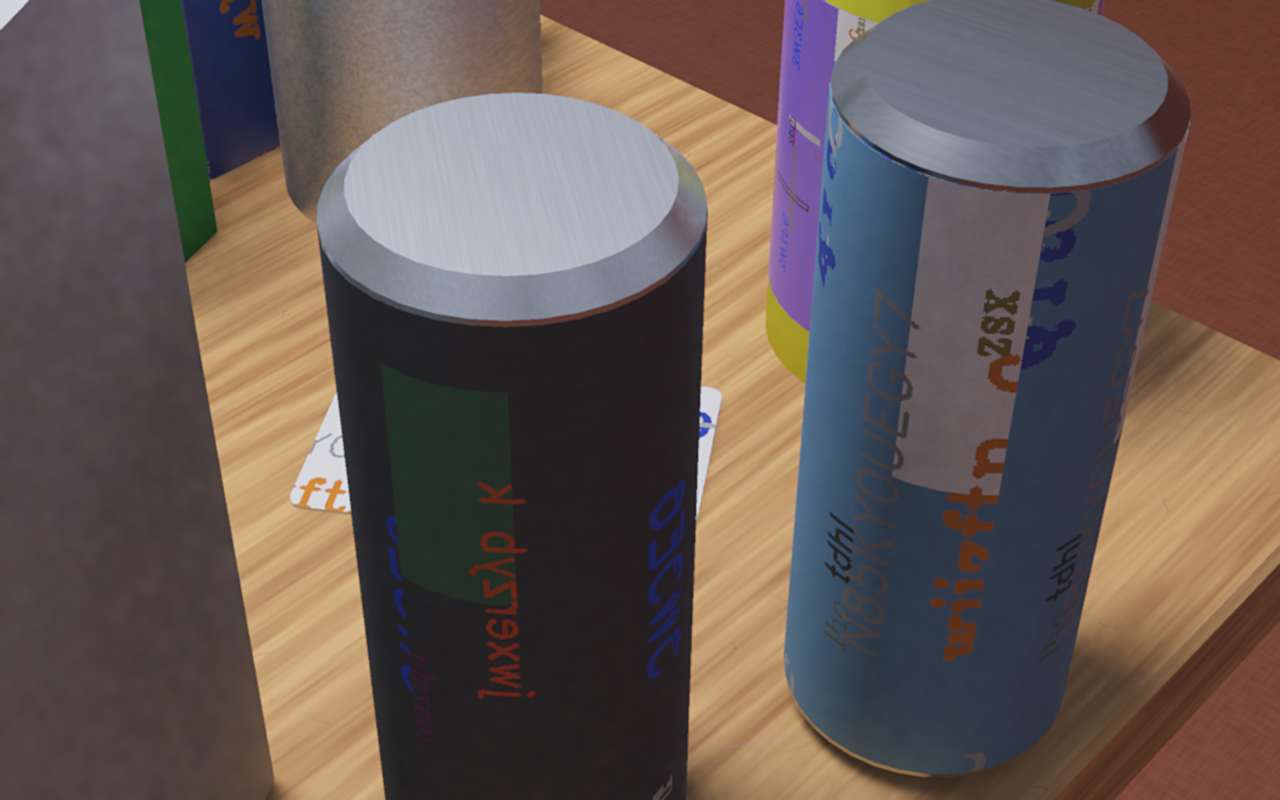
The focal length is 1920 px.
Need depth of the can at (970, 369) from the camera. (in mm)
286 mm
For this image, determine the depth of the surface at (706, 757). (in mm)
354 mm
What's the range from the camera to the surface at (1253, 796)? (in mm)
1167 mm
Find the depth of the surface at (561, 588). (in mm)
272 mm
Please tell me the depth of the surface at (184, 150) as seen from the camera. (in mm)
459 mm
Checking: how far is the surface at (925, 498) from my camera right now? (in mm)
304 mm
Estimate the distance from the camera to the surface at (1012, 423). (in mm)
292 mm
